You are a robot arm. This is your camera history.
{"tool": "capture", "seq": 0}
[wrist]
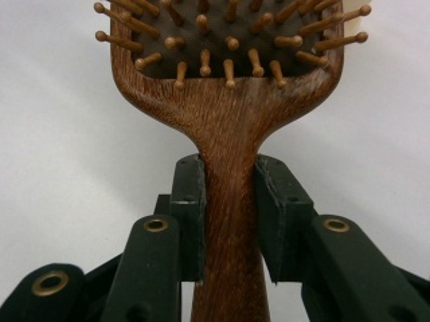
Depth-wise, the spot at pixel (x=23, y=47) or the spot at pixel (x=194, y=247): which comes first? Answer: The closer one is the spot at pixel (x=194, y=247).
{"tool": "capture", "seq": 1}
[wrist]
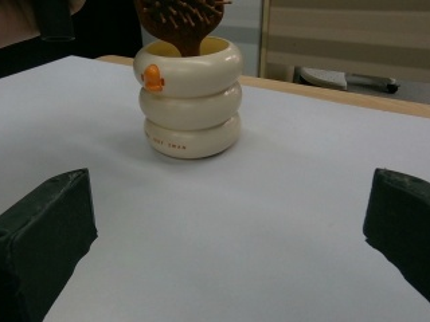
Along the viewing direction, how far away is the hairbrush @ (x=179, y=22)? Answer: About 24.8 cm from the camera.
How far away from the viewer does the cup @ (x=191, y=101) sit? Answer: Roughly 25.6 cm.
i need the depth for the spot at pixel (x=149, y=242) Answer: Looks like 20.9 cm.
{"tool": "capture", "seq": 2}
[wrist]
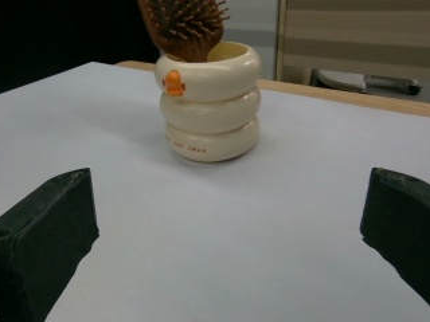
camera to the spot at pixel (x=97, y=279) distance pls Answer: Its depth is about 19.1 cm.
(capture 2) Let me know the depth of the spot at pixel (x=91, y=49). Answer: It's 116.0 cm away.
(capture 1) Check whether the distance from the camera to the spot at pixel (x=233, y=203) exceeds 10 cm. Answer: Yep.
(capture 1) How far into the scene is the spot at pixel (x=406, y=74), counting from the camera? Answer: The depth is 125.2 cm.
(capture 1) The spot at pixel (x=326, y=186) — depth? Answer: Its depth is about 25.8 cm.
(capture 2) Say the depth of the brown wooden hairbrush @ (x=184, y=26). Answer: Roughly 26.8 cm from the viewpoint.
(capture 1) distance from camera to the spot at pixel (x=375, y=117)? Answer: That's 35.9 cm.
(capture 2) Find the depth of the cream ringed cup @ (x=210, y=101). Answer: Approximately 25.8 cm.
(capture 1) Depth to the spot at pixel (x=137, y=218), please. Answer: The depth is 22.9 cm.
